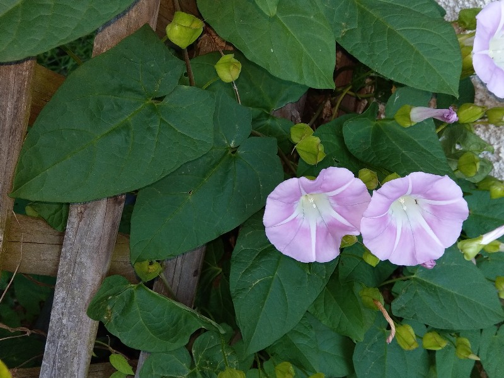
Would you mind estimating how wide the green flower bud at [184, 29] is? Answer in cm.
Width-wise, the green flower bud at [184, 29] comes in at 1.8 centimetres.
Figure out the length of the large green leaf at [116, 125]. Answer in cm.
The real-world length of the large green leaf at [116, 125] comes to approximately 11.4 centimetres.
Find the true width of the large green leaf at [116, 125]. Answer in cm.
The breadth of the large green leaf at [116, 125] is about 7.3 centimetres.
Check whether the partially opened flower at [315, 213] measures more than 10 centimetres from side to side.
No.
